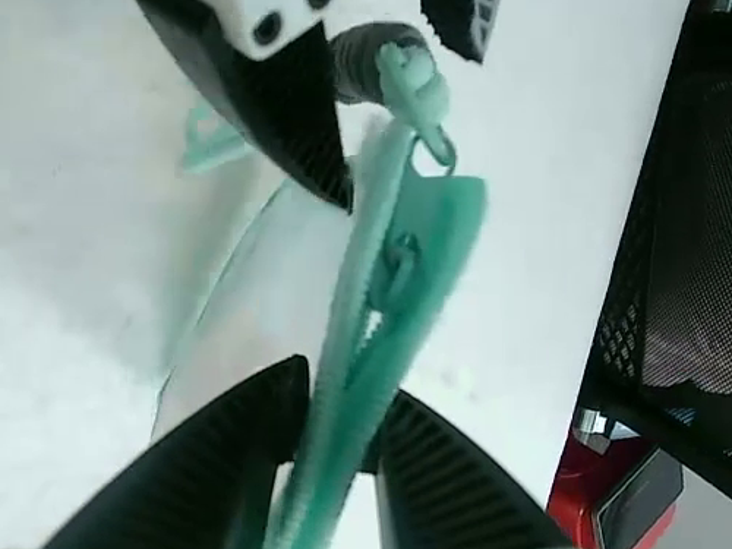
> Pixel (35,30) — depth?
24.9 centimeters
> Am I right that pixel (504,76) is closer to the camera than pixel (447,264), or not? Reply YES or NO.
NO
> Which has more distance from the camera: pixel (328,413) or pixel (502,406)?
pixel (502,406)
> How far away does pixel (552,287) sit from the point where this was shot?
53.3 centimeters
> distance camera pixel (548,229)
50.5 centimeters
